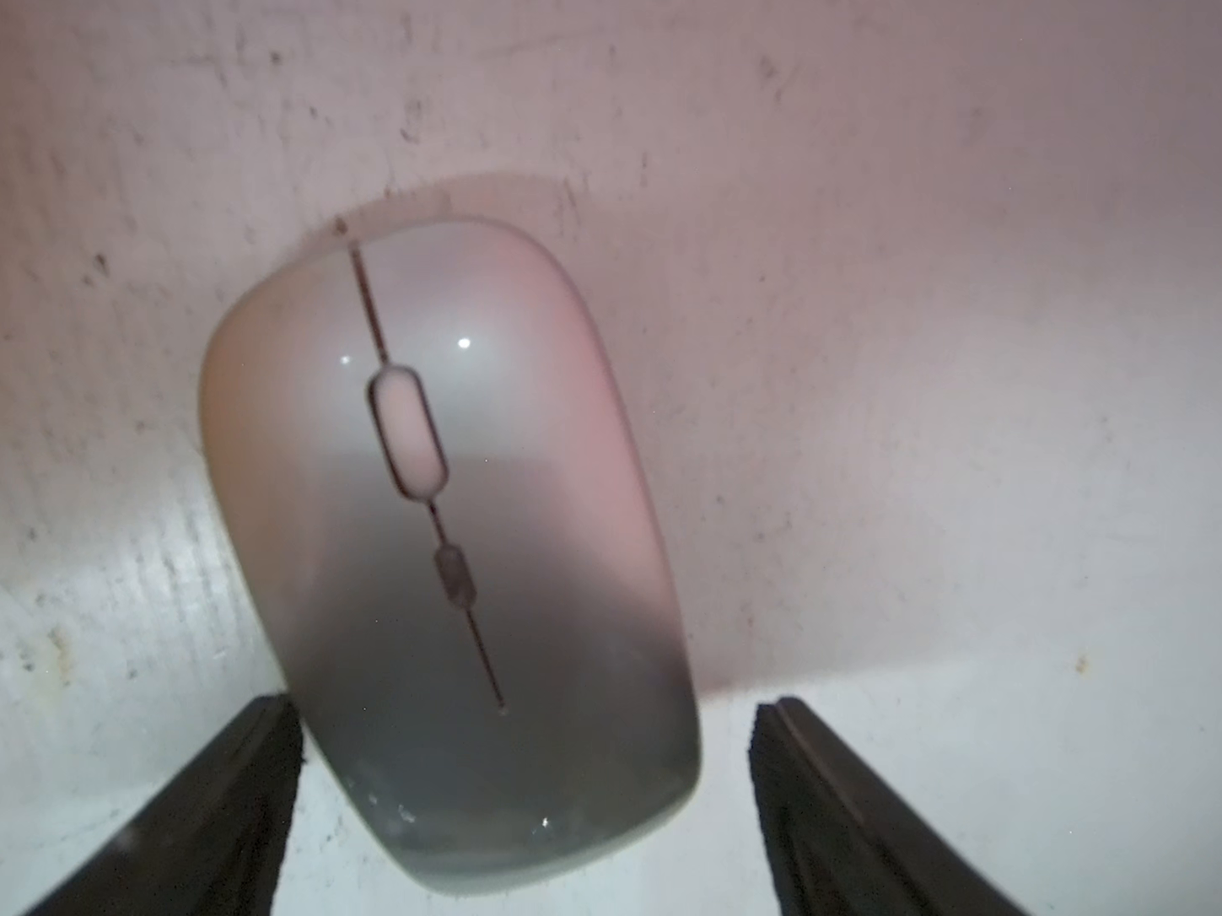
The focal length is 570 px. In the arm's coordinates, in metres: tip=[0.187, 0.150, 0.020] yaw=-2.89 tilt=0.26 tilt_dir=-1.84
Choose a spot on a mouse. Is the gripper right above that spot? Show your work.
Mouse: pixel (354, 379)
Going straight down, the gripper lands at: (544, 733)
Gap right in the image ≈ -0.027 m
Gap up in the image ≈ 0.057 m
Image right, in the arm's axes = (cos(yaw), sin(yaw)) = (cos(-2.89), sin(-2.89)) = (-0.969, -0.249)
Image up, in the arm's axes = (-sin(yaw), cos(yaw)) = (0.249, -0.969)
Move = gap right × image right + gap up × image up = -0.027 × (-0.969, -0.249) + 0.057 × (0.249, -0.969) = (0.040, -0.049) m
Goal = tip + move = (0.187, 0.150) + (0.040, -0.049) = (0.227, 0.101) m
Length of the move = √(0.040² + (-0.049)²) = 0.063 m
Lined up (within 0.02 m)? 0.063 ≥ 0.02, so no
